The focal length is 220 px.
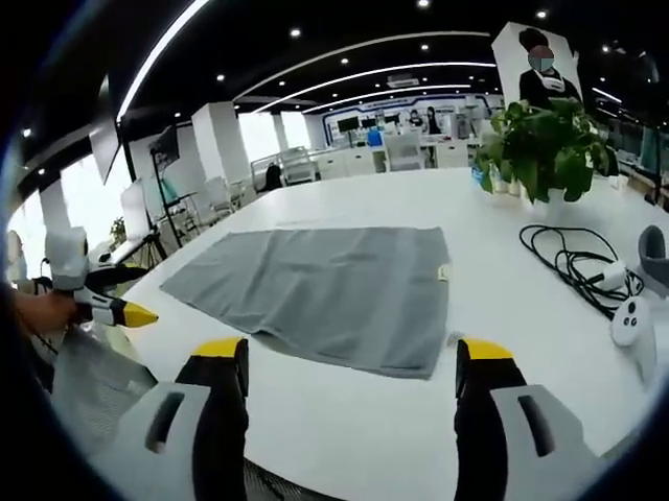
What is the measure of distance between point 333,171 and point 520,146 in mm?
2746

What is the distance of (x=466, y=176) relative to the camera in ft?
2.63

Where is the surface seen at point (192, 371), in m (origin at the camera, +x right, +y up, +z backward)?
(-0.060, -0.050, -0.061)

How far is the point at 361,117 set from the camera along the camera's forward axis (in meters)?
5.64

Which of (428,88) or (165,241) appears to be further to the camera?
(428,88)

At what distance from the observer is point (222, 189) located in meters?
3.11

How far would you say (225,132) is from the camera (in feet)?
12.34

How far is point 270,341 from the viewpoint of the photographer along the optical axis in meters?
0.27

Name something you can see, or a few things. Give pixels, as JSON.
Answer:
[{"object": "black cable", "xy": [570, 261]}, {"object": "potted plant", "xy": [538, 146]}]

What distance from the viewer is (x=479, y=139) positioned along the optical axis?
2149 mm

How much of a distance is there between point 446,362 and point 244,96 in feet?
20.15

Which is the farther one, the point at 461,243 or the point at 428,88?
the point at 428,88

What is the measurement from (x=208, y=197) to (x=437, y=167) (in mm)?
3580

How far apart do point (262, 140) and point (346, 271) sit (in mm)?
6327

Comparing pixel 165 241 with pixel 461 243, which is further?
pixel 165 241

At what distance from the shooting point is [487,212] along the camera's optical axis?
48.1cm

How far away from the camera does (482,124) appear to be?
2.46m

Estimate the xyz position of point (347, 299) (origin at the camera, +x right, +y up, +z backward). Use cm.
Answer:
(0.2, -8.2, -32.3)
